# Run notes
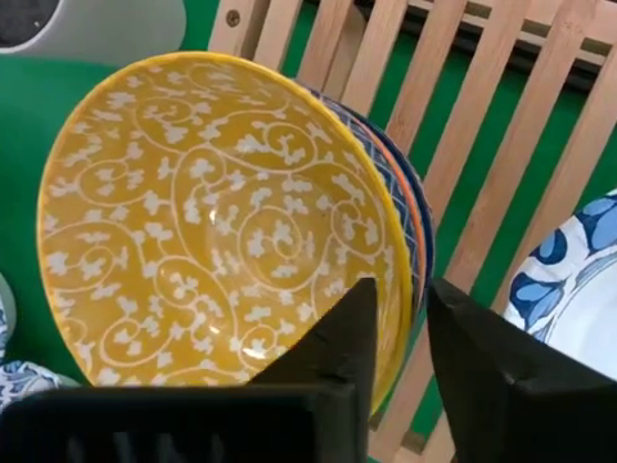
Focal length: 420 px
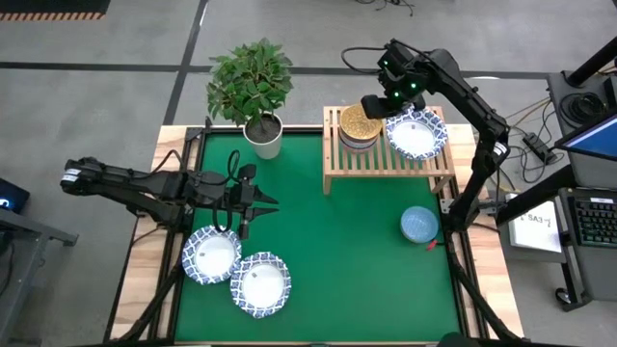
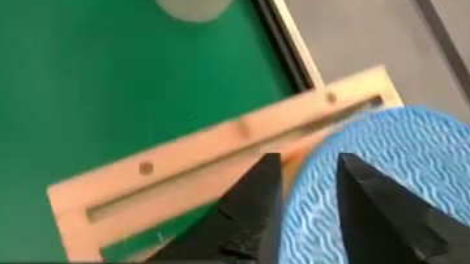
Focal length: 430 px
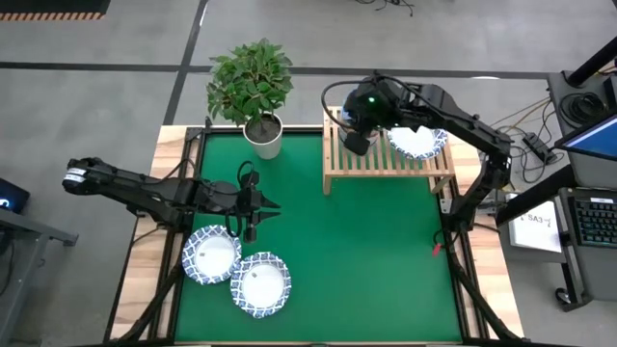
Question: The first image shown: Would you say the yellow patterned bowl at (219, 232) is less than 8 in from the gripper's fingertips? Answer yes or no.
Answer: Yes

